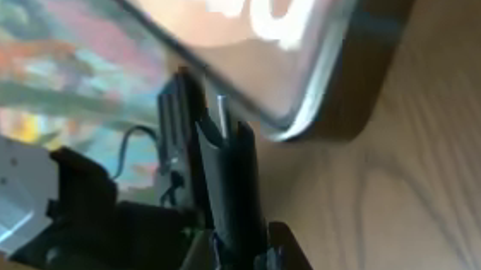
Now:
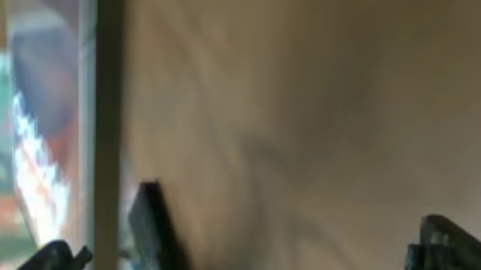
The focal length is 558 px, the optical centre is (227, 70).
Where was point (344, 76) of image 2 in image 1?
out of view
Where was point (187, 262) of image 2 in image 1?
hidden
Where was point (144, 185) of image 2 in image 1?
[184, 70]
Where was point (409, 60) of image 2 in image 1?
out of view
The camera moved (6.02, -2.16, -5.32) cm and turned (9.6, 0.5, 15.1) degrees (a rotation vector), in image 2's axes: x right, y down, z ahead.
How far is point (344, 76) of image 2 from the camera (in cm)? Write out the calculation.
Match in image 1: out of view, so can't triangulate
Estimated depth: about 37.4 cm
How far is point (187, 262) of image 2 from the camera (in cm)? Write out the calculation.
Match in image 1: hidden, so can't triangulate
Estimated depth: about 56.2 cm
